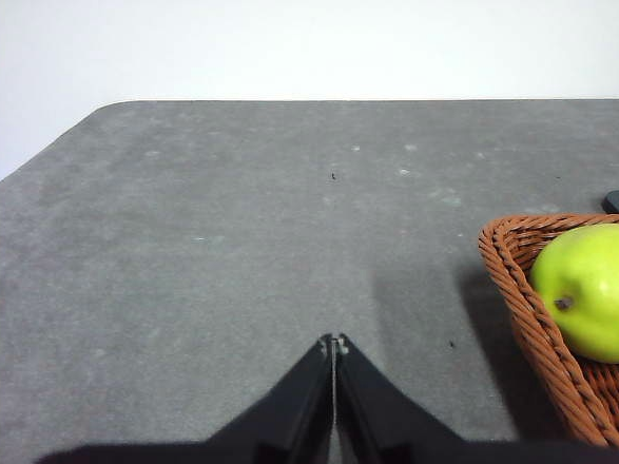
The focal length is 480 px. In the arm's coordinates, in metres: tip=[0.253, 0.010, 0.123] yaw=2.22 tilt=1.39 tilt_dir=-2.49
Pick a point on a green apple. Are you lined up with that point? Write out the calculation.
Green apple: pixel (596, 276)
Spot straight below the gripper: below the picture
Error right in the picture ≈ 0.126 m
Error up in the picture ≈ 0.094 m
Picture right, in the arm's axes = (cos(yaw), sin(yaw)) = (cos(2.22), sin(2.22)) = (-0.605, 0.797)
Picture up, in the arm's axes = (-sin(yaw), cos(yaw)) = (-0.797, -0.605)
Move = error right × picture right + error up × picture up = 0.126 × (-0.605, 0.797) + 0.094 × (-0.797, -0.605) = (-0.151, 0.044) m
Target = tip + move = (0.253, 0.010) + (-0.151, 0.044) = (0.102, 0.054) m
Distance to move = √((-0.151)² + 0.044²) = 0.157 m
Lined up (within 0.02 m)? 0.157 ≥ 0.02, so no
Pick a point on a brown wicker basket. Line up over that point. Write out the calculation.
Brown wicker basket: pixel (586, 403)
Spot straight below the gripper: below the picture
Error right in the picture ≈ 0.099 m
Error up in the picture ≈ 0.033 m
Picture right, in the arm's axes = (cos(yaw), sin(yaw)) = (cos(2.22), sin(2.22)) = (-0.605, 0.797)
Picture up, in the arm's axes = (-sin(yaw), cos(yaw)) = (-0.797, -0.605)
Move = error right × picture right + error up × picture up = 0.099 × (-0.605, 0.797) + 0.033 × (-0.797, -0.605) = (-0.086, 0.059) m
Target = tip + move = (0.253, 0.010) + (-0.086, 0.059) = (0.167, 0.069) m
Distance to move = √((-0.086)² + 0.059²) = 0.104 m
Lined up before the move (within 0.02 m)? 0.104 ≥ 0.02, so no
